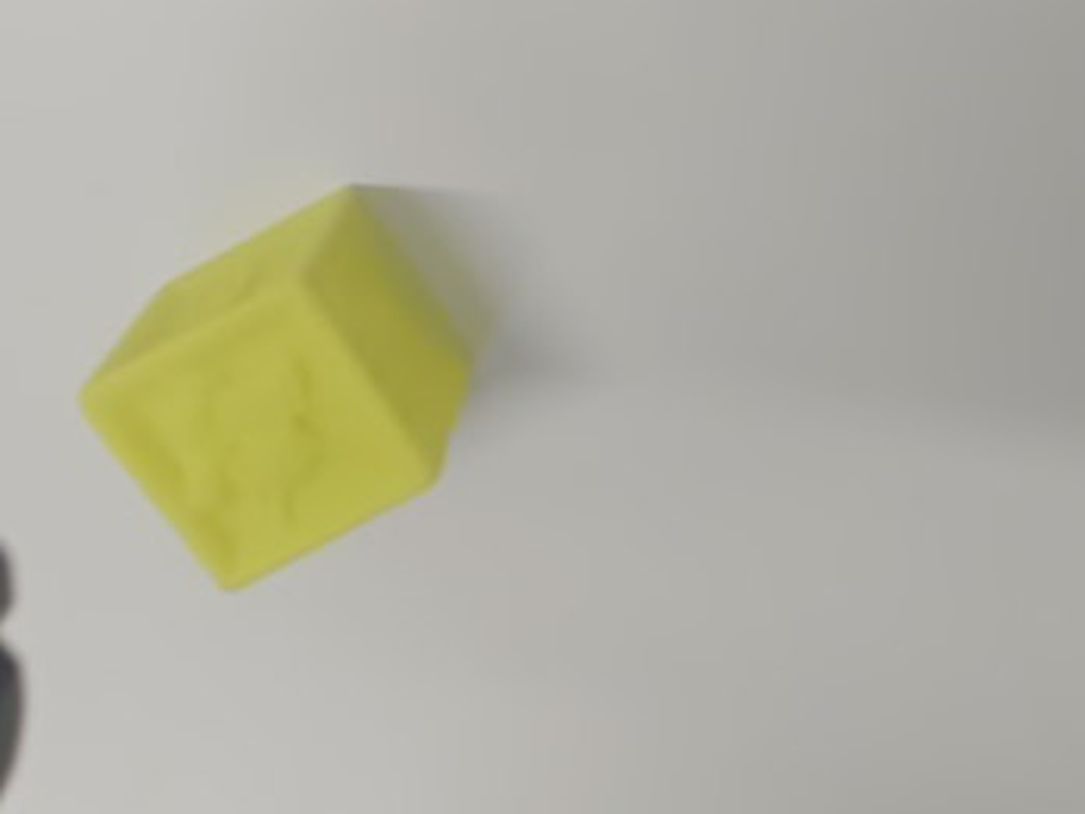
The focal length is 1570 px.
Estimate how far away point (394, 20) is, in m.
0.347
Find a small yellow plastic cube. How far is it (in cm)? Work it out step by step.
Pixel: (282, 397)
Opposite edges: (144, 488), (429, 297)
Size in the image = √((429 - 144)² + (488 - 297)²) = 343 px
True size ≈ 7.4 cm
Depth = focal length · true size / size in the image = 1570 · 7.4 / 343 = 33.9 cm
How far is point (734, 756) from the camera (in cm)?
41.5
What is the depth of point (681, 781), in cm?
41.8
